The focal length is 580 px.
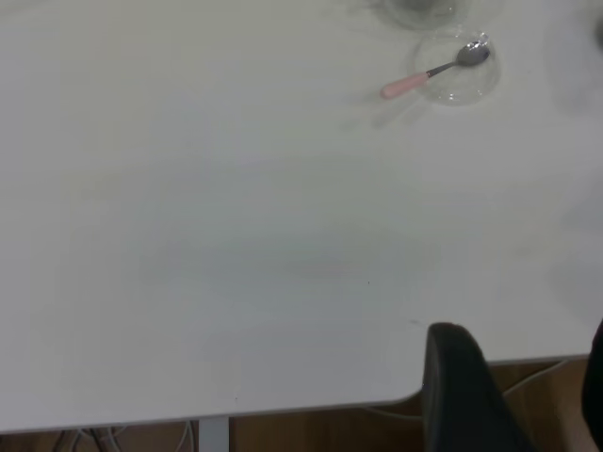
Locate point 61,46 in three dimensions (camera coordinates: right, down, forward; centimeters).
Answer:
(-25.8, -19.6, 61.2)

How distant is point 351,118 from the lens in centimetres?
56.8

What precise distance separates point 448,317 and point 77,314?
0.310m

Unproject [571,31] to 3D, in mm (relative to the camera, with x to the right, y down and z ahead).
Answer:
(273, -209, 605)

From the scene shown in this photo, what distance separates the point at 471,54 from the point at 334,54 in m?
0.139

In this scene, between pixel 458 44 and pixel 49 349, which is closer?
pixel 49 349

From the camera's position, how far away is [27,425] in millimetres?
453

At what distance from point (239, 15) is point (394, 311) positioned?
36.4 cm

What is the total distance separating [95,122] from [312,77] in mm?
219

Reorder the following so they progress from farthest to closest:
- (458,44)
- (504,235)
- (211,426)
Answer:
(211,426) > (458,44) > (504,235)

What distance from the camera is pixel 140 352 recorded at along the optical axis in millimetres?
475

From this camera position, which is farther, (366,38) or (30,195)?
(366,38)

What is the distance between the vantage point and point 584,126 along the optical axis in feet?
1.827

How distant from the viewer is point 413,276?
0.498 metres

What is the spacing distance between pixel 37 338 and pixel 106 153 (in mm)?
183

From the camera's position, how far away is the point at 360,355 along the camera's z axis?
18.55 inches

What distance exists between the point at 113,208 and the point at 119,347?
0.429ft

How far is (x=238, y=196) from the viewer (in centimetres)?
53.4

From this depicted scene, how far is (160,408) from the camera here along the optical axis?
17.98 inches

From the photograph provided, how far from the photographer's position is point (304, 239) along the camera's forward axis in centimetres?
51.4

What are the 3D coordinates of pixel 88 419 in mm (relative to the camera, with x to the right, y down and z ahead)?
(-171, 146, 454)

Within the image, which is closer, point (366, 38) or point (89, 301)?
point (89, 301)

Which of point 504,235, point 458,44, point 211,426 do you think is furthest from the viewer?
point 211,426
